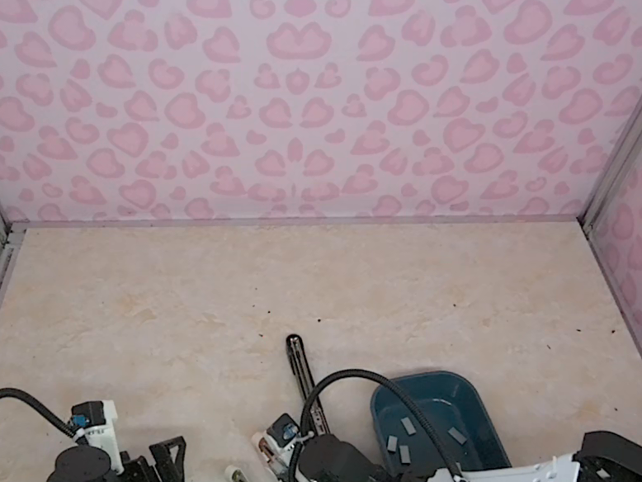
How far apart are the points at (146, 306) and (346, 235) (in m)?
0.412
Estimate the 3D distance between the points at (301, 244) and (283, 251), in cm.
3.8
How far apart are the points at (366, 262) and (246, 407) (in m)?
0.379
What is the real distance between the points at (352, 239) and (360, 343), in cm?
24.4
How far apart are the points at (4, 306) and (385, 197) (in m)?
0.752
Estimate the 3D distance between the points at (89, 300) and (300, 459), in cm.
57.3
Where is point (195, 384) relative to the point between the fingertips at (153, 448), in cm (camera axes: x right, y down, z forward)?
3.9, -5.8, 16.8
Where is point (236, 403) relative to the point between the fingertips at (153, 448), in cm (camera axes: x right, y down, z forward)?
10.6, -3.2, 14.5
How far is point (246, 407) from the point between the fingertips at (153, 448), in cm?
18.6
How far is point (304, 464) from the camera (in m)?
0.695
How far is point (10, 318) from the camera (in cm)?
110.2
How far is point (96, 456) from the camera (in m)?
0.656
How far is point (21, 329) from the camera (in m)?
1.080
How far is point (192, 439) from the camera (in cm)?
94.3
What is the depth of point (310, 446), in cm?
71.5
